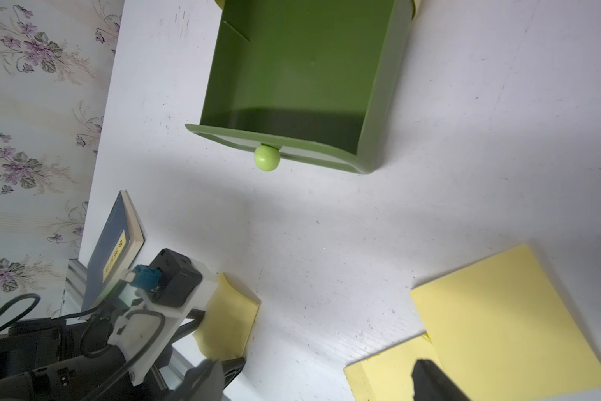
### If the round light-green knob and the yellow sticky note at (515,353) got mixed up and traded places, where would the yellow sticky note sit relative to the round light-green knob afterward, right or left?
left

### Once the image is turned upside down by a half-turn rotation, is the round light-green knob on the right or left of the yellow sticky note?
right

